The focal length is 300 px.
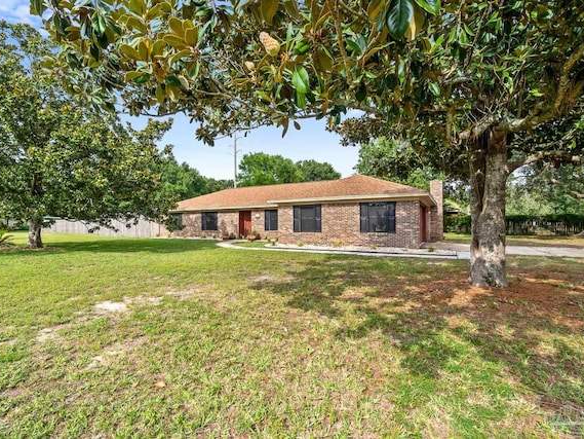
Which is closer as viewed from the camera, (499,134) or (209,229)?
(499,134)

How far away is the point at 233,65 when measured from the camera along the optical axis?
434cm

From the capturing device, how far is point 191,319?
4392mm

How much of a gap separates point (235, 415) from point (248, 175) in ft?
136

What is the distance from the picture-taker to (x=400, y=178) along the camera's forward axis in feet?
29.8

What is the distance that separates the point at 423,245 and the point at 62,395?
15595 mm

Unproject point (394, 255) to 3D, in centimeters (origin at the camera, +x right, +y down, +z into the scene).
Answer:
(401, 141, 1192)

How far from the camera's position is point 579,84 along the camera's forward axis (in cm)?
372

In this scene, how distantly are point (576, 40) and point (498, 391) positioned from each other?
3912 mm

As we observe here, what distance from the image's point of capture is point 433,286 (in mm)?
6404

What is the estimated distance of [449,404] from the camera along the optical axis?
2500mm

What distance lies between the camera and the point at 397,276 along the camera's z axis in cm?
763

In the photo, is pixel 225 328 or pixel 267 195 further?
pixel 267 195

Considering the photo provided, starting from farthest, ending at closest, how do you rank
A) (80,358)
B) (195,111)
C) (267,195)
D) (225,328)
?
(267,195) → (195,111) → (225,328) → (80,358)

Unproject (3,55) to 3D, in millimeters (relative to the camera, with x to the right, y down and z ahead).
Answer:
(-11392, -6483, 11364)

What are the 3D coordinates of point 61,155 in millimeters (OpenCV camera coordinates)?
(-8721, -2402, 10950)

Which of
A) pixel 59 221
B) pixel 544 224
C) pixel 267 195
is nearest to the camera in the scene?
pixel 267 195

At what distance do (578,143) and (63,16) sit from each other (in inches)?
314

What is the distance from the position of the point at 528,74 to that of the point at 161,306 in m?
6.26

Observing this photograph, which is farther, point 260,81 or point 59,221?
point 59,221

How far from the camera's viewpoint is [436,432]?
2.19 meters

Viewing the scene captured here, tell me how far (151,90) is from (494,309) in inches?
236

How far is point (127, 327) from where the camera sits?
4.05m
